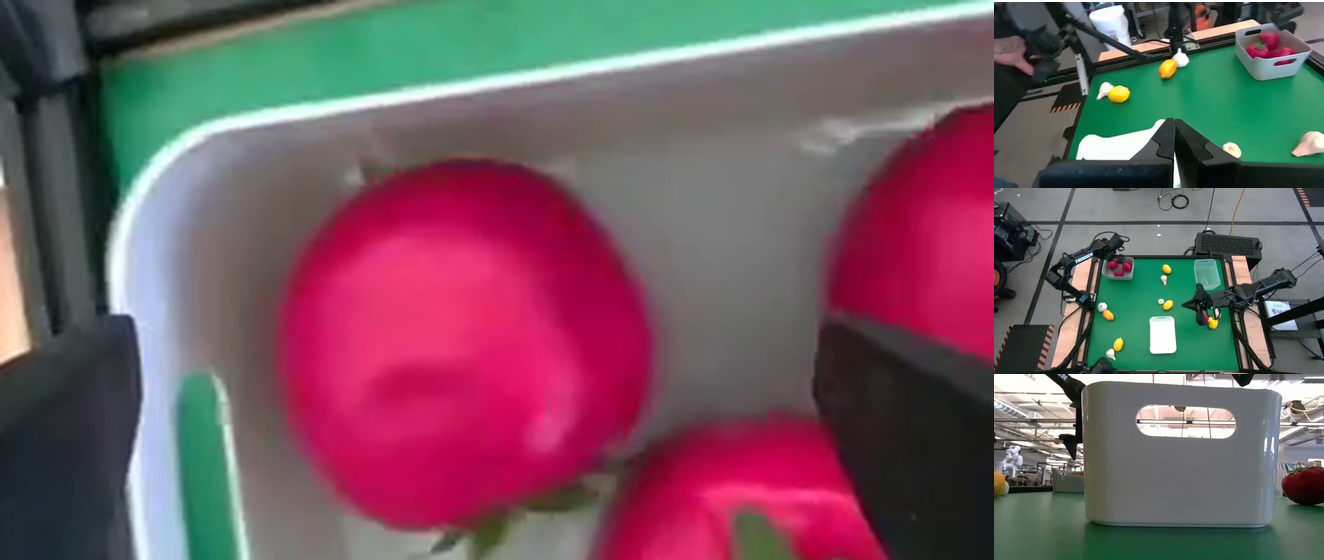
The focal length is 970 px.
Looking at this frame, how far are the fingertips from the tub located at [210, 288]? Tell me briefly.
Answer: Distance from the claw tips to the tub located at [210, 288] is estimated at 7.5cm.
